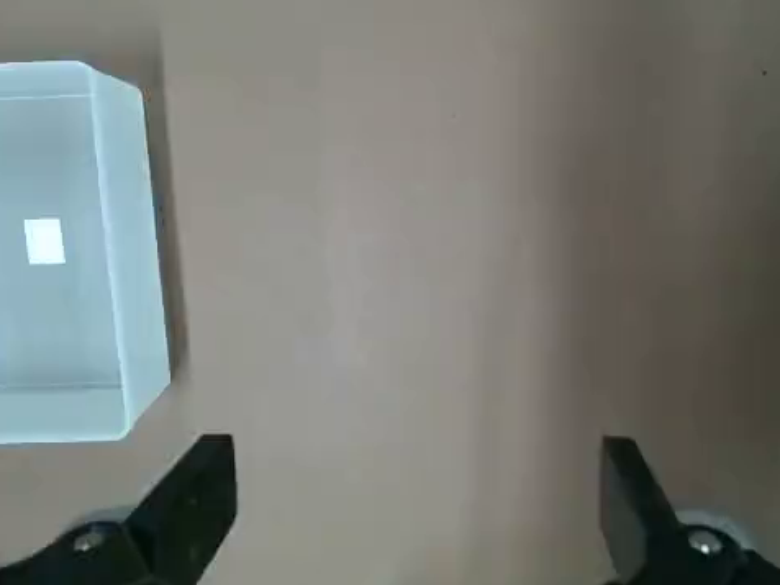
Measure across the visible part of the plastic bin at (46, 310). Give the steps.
Physical size ≈ 32.7 cm
Edge pixels: (49, 63), (49, 441)
Apparent size = 441 - 63 = 378 px
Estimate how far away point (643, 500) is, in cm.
11.1
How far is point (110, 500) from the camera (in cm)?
66.6
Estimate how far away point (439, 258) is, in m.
0.627
